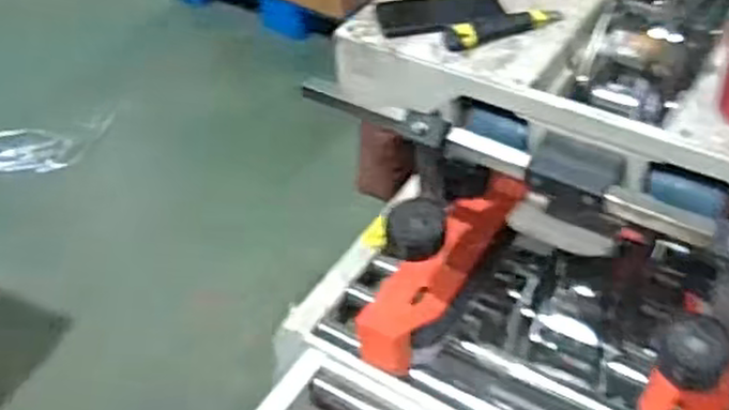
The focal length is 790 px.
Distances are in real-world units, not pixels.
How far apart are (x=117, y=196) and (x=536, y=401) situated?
5.137 ft

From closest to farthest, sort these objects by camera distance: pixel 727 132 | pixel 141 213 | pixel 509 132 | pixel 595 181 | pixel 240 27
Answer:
pixel 727 132, pixel 595 181, pixel 509 132, pixel 141 213, pixel 240 27

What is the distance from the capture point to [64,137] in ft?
7.827

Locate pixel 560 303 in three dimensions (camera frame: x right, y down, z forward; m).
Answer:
(0.286, 0.140, 1.148)

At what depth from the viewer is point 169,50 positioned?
2.628 metres

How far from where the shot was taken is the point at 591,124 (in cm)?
83.0

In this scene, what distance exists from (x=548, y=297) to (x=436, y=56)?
0.428 m

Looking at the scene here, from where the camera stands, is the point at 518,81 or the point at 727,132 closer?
the point at 727,132

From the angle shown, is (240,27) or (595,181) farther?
(240,27)

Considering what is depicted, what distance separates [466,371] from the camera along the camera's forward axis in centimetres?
109.6

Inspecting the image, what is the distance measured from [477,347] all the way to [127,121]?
1.697 meters

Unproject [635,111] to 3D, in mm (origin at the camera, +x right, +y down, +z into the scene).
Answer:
(337, -116, 947)

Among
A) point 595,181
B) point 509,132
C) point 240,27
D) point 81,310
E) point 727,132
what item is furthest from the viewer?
point 240,27

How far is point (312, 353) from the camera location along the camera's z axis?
3.639 feet

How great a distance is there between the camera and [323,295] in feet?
3.924

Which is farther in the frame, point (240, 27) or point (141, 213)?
point (240, 27)

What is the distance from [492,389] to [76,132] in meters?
1.733

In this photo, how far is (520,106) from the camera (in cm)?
87.4

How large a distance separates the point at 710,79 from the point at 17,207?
1847mm

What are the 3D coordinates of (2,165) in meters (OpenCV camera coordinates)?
(-0.984, -0.117, 2.227)

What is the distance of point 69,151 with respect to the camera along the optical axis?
2.343m

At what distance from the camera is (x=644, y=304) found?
111.6 centimetres

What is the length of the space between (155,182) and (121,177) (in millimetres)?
97
